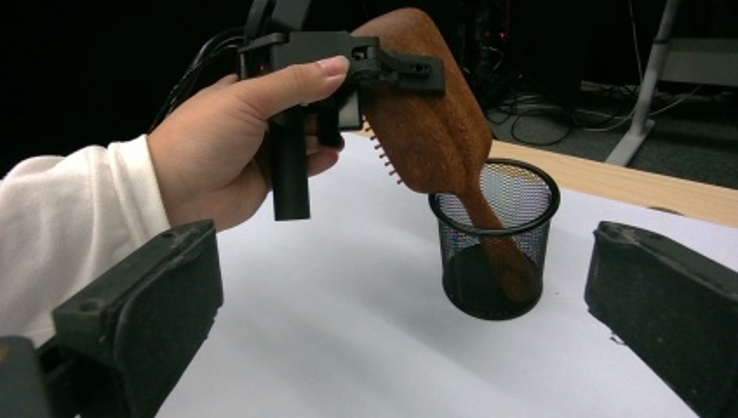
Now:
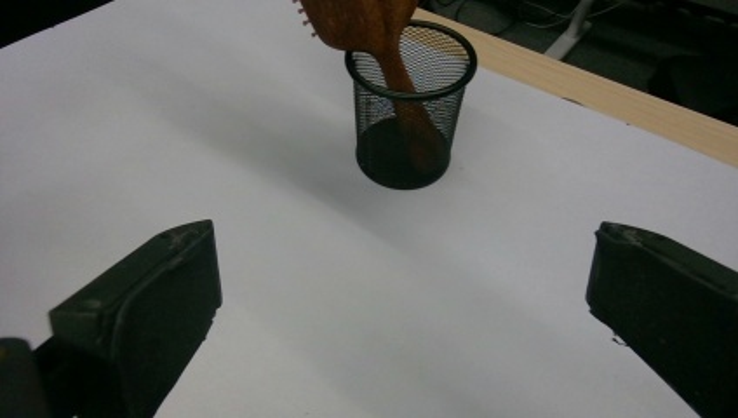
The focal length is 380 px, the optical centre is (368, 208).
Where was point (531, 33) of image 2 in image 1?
[592, 138]
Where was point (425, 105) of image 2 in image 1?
[513, 238]
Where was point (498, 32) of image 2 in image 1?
[557, 141]
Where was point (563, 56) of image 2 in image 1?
[631, 156]
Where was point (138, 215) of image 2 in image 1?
[239, 356]
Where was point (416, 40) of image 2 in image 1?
[495, 176]
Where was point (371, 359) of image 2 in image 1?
out of view
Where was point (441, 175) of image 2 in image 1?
[535, 303]
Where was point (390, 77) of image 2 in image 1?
[475, 214]
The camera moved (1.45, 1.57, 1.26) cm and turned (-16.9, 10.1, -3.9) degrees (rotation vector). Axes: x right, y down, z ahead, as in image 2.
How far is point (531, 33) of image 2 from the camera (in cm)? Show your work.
Same point in image 1: (592, 138)
Lens distortion: small
Without the rotation = (592, 138) rotated by (16.9, -10.1, 3.9) degrees = (533, 38)
Shift in y = 38 - 33 = 5 px, too small to triangulate
Depth by eye: about 156.6 cm
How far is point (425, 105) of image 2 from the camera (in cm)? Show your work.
Same point in image 1: (513, 238)
Lens distortion: small
Without the rotation = (513, 238) rotated by (16.9, -10.1, 3.9) degrees = (443, 133)
Shift in y = 133 - 105 = 28 px
Pixels from centre = 133 - 208 = -75 px
Depth = (focal length * move down - pixels from centre * move ahead) / shift = (380 * 1.57 - (-75) * 1.26) / 28 = (596.6 - (-94.5)) / 28 = 691.1 / 28 = 24.7 cm
